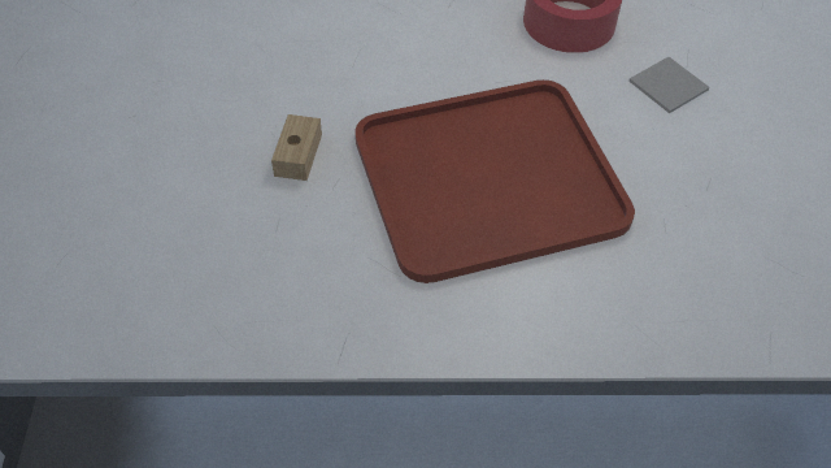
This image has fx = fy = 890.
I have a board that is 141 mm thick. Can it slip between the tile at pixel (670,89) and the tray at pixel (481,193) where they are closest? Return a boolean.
false
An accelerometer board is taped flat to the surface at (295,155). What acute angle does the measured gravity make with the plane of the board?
89°
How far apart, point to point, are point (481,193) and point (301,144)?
187 mm
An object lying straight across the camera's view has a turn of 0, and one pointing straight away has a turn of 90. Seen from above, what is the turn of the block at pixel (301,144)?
80°
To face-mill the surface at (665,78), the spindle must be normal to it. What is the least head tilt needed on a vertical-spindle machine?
0°
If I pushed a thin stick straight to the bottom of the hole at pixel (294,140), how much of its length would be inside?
12 mm
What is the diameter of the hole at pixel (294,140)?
14 mm
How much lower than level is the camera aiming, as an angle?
53°
